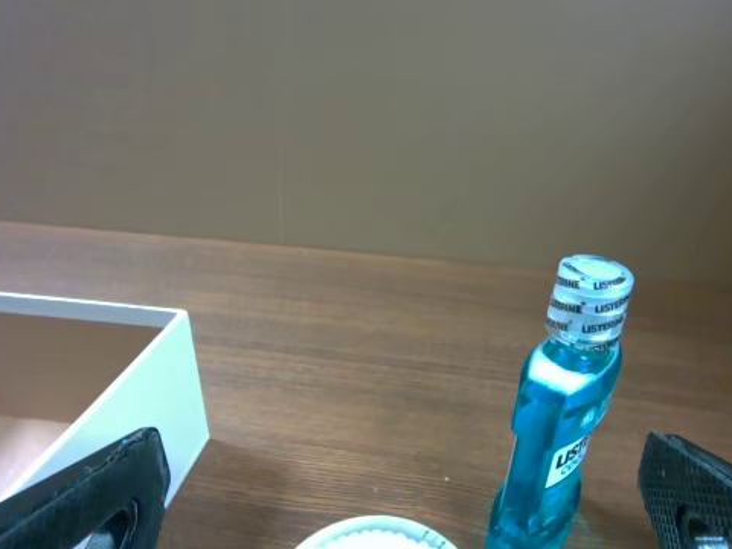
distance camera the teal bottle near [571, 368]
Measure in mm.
roughly 210 mm
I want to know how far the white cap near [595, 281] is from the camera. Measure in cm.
roughly 19.9 cm
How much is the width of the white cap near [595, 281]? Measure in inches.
roughly 1.2 in
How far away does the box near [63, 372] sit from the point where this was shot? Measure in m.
roughly 0.323 m
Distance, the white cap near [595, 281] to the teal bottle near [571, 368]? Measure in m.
roughly 0.039 m
